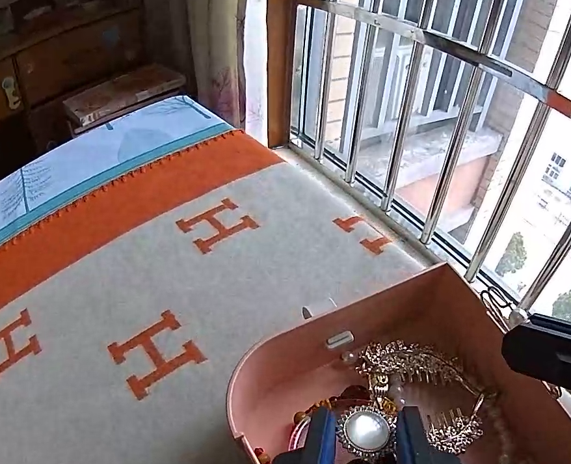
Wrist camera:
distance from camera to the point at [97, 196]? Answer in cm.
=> 32.8 centimeters
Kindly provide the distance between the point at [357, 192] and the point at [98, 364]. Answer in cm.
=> 73.6 centimeters
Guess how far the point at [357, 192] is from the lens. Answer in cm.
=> 87.7 centimeters
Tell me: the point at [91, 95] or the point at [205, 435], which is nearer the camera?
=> the point at [205, 435]
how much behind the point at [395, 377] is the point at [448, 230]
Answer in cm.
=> 53.7 centimeters
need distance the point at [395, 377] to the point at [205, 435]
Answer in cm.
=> 10.1 centimeters
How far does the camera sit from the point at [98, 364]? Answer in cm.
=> 21.1 centimeters
